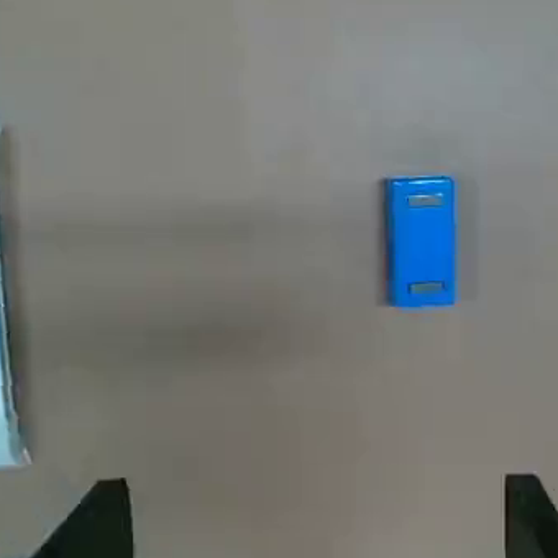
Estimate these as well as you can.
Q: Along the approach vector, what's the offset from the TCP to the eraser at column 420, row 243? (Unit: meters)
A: 0.372 meters
